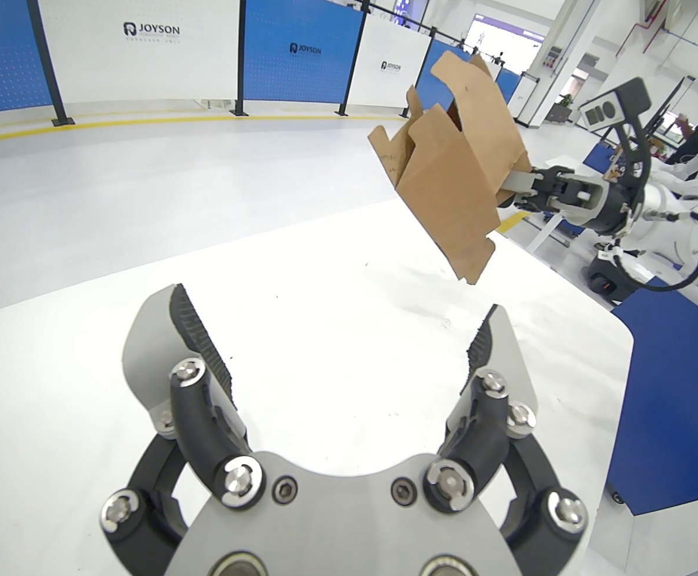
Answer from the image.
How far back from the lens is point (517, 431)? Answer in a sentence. It's 3.0 in away.
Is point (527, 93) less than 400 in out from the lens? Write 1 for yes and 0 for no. 1
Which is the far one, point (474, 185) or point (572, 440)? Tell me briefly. point (572, 440)
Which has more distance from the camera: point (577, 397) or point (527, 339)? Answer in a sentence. Point (527, 339) is deeper.
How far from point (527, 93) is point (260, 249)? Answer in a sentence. It's about 275.6 in.
